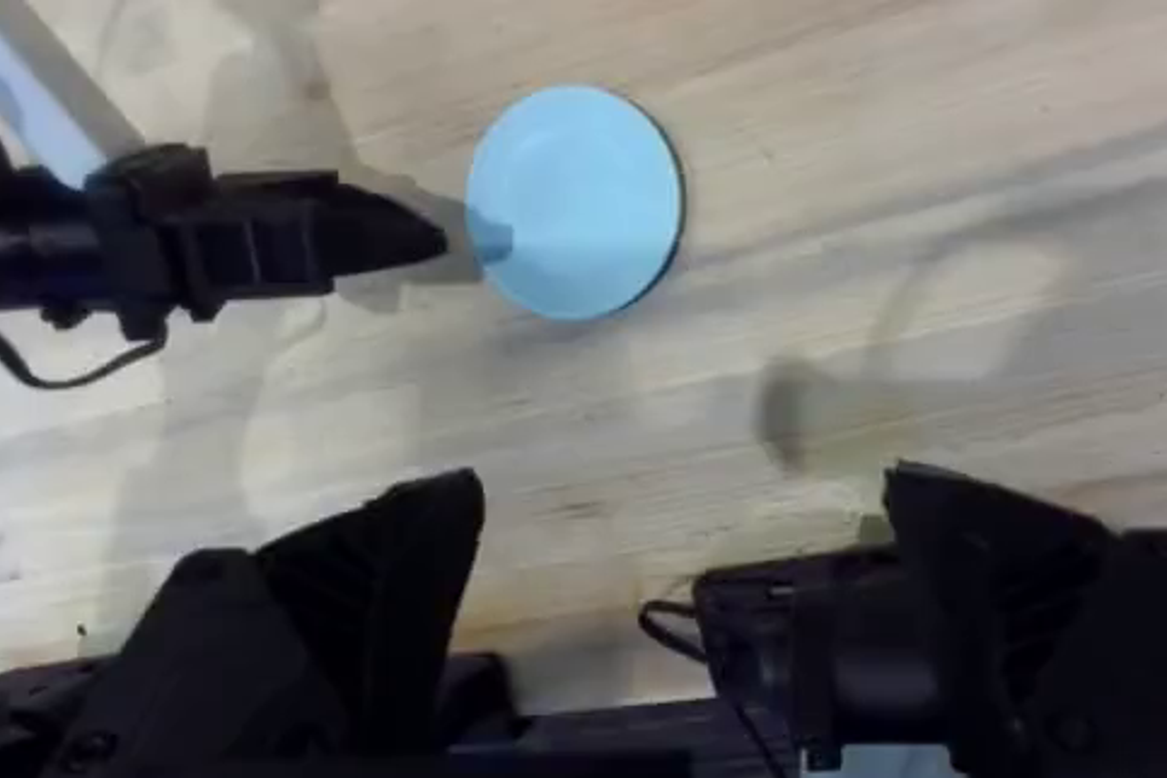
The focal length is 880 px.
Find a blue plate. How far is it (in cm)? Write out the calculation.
Pixel: (576, 199)
Opposite edges: (575, 88), (575, 320)
Size in pixels = 320 - 88 = 232 px
Real size ≈ 11.4 cm
Distance = focal length · real size / size in pixels = 880 · 11.4 / 232 = 43.2 cm
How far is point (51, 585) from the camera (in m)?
0.574
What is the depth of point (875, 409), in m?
0.427
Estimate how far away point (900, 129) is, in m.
0.406
